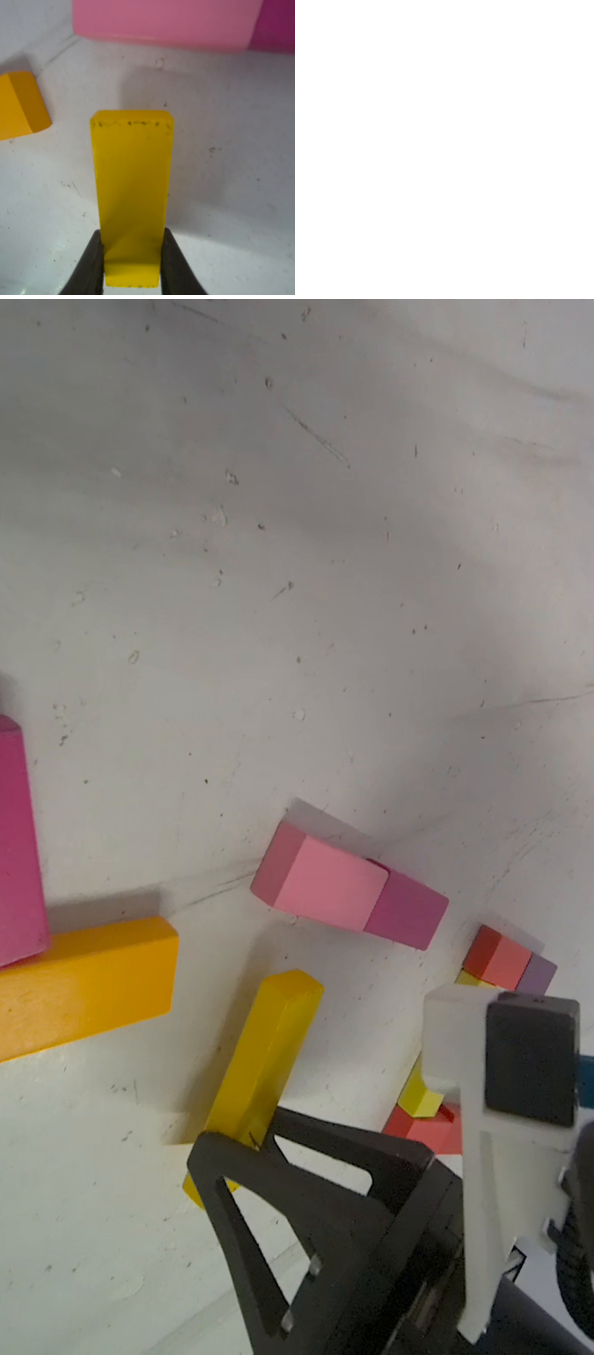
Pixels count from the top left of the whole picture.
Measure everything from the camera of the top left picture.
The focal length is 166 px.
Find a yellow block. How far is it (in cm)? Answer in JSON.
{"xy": [130, 178], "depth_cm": 6.6}
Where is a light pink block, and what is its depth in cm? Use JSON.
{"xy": [163, 22], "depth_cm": 5.3}
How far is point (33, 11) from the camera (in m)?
0.077
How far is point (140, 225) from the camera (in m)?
0.074
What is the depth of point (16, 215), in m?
0.141
